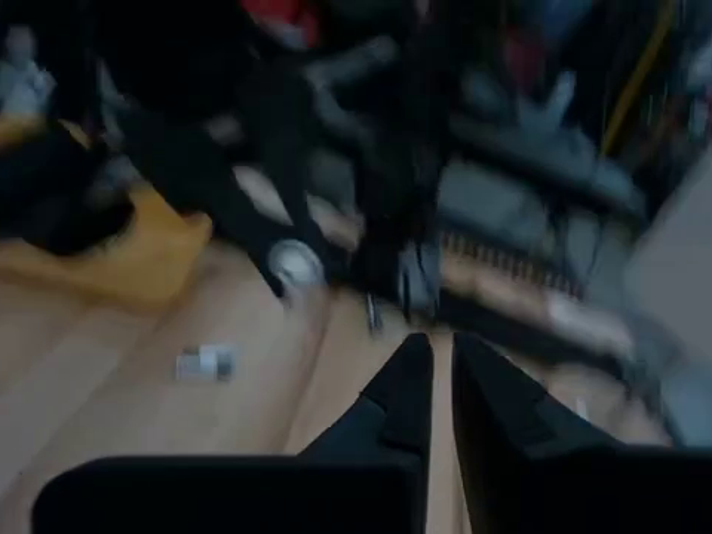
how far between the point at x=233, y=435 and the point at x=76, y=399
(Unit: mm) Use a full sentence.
A straight line from the point at x=233, y=435 to the point at x=76, y=399 would be 107 mm long.
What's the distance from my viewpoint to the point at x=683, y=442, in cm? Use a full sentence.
Looking through the camera, the point at x=683, y=442 is about 49.8 cm away.
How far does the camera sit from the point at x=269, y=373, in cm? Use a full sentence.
From where the picture was taken, the point at x=269, y=373 is about 41.3 cm away.
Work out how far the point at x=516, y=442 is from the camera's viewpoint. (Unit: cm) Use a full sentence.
Relative to the camera, the point at x=516, y=442 sits at a depth of 6.0 cm.
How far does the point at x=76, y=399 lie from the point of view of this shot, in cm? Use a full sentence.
In this image, the depth of the point at x=76, y=399 is roughly 33.6 cm.
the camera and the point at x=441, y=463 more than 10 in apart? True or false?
True.
